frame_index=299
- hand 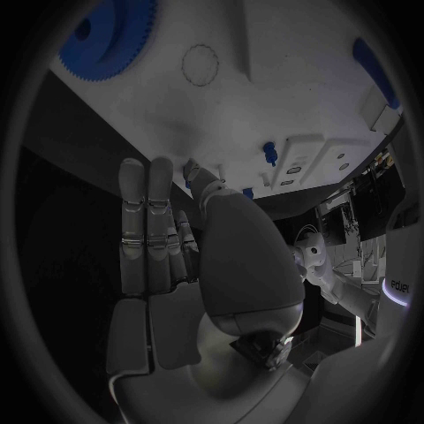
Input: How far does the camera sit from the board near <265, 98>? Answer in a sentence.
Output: Judging by eye, the board near <265, 98> is 6.9 cm from the camera.
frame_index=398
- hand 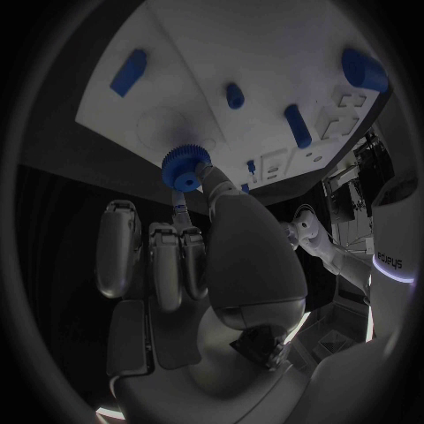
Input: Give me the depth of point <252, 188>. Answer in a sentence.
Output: Point <252, 188> sits 34.6 cm from the camera.
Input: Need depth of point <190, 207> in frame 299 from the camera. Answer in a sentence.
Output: Point <190, 207> in frame 299 is at a depth of 28.8 cm.
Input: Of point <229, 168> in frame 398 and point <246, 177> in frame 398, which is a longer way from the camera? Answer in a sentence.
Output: Of point <229, 168> in frame 398 and point <246, 177> in frame 398, the more remote from the camera is point <246, 177> in frame 398.
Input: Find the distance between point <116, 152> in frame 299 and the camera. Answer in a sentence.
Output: Point <116, 152> in frame 299 has a depth from the camera of 10.2 cm.
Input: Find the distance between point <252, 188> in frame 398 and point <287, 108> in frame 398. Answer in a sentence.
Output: The 3D distance between point <252, 188> in frame 398 and point <287, 108> in frame 398 comes to 26.2 cm.
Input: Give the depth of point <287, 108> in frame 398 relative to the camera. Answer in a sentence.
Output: Point <287, 108> in frame 398 appears at a camera distance of 9.1 cm.
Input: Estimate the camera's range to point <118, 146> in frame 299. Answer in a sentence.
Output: The camera sees point <118, 146> in frame 299 at a depth of 9.6 cm.
